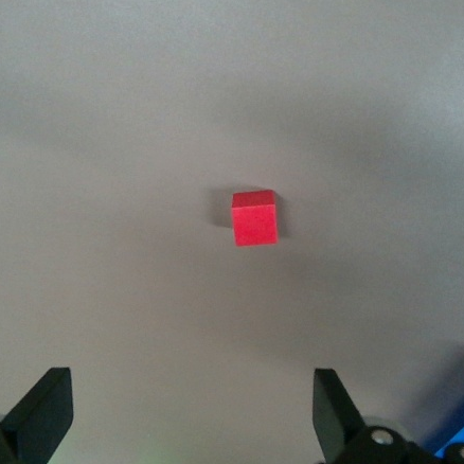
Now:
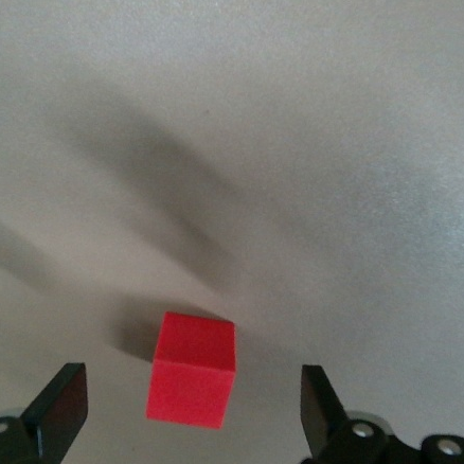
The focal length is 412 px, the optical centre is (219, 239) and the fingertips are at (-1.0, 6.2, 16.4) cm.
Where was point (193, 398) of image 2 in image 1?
[257, 228]
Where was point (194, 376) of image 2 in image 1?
[254, 213]
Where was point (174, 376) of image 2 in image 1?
[244, 216]
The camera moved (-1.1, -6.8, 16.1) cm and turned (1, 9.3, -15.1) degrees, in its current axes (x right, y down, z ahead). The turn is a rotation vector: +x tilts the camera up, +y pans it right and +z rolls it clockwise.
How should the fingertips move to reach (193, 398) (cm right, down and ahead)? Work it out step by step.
Match in image 1: (257, 228)
Lens distortion: small
Without the rotation = (257, 228) rotated by (-1, -9.3, 15.1) degrees = (191, 237)
Disparity in y = 237 - 398 = -161 px
Pixels from centre = 237 - 239 = -2 px
Depth = (focal length · move down - pixels from centre · move ahead) / disparity = (412 · (-6.8) - (-2) · 16.1) / (-161) = (-2801.6 - (-32.2)) / (-161) = -2769.4 / (-161) = 17.2 cm
Right of the camera = (x - centre x) · depth / focal length = (193 - 219) · 17.2 / 412 = -1.1 cm
Down from the camera = (y - centre y) · depth / focal length = (398 - 239) · 17.2 / 412 = 6.6 cm
Offset = (right, down, depth) - fingertips = (-1.1, 6.6, 17.2) - (-1.0, 6.2, 16.4) = (-0.1, 0.4, 0.8) cm
Between the fingers? maybe
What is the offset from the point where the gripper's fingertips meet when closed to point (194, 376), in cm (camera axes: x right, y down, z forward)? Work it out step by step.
Match in image 1: (254, 213)
Lens distortion: small
Without the rotation = (254, 213) rotated by (-1, -9.3, 15.1) degrees = (192, 221)
Disparity in y = 221 - 376 = -155 px
Pixels from centre = 221 - 239 = -18 px
Depth = (focal length · move down - pixels from centre · move ahead) / disparity = (412 · (-6.8) - (-18) · 16.1) / (-155) = (-2801.6 - (-289.8)) / (-155) = -2511.8 / (-155) = 16.2 cm
Right of the camera = (x - centre x) · depth / focal length = (194 - 219) · 16.2 / 412 = -1.0 cm
Down from the camera = (y - centre y) · depth / focal length = (376 - 239) · 16.2 / 412 = 5.4 cm
Offset = (right, down, depth) - fingertips = (-1.0, 5.4, 16.2) - (-1.0, 6.2, 16.4) = (0.0, -0.8, -0.2) cm
Between the fingers? yes
